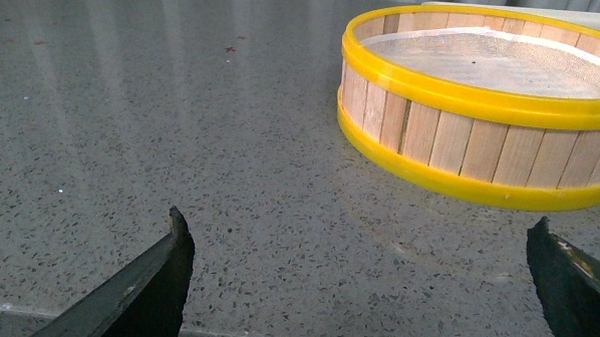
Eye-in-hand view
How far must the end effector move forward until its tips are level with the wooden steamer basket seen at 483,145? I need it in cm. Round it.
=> The wooden steamer basket seen at 483,145 is 11 cm ahead.
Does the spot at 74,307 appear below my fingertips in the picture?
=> Yes.
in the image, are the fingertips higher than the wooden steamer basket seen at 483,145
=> No.
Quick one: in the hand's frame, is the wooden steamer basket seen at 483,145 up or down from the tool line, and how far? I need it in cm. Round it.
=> The up/down offset of the wooden steamer basket seen at 483,145 from the tool axis, in the tool frame, is 3 cm down.
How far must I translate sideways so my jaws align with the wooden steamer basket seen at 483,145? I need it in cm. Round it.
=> Something like 8 cm to the right.
